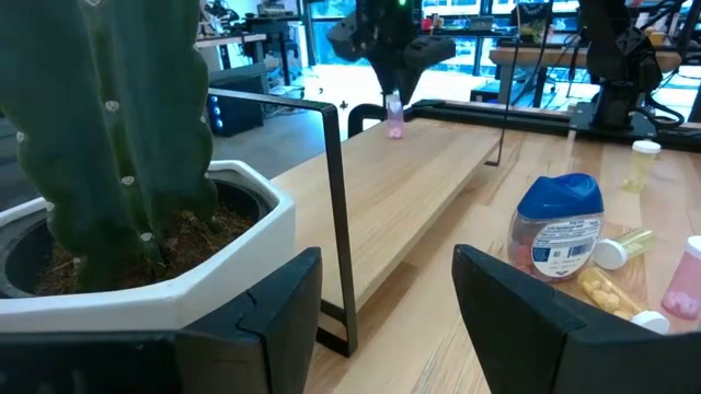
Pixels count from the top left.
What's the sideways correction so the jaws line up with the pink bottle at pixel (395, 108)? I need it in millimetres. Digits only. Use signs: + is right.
49

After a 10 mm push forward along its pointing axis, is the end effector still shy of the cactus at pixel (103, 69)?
Yes

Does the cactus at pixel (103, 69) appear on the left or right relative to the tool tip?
left

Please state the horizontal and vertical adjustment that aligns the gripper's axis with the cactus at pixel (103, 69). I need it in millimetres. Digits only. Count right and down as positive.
[-89, -56]

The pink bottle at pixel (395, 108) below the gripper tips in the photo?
No

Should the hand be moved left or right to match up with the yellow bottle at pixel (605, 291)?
right

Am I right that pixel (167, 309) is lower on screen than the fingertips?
Yes

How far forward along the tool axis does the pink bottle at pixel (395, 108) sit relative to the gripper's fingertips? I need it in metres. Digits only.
0.438

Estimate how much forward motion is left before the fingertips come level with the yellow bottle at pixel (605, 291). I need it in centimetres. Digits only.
15.1

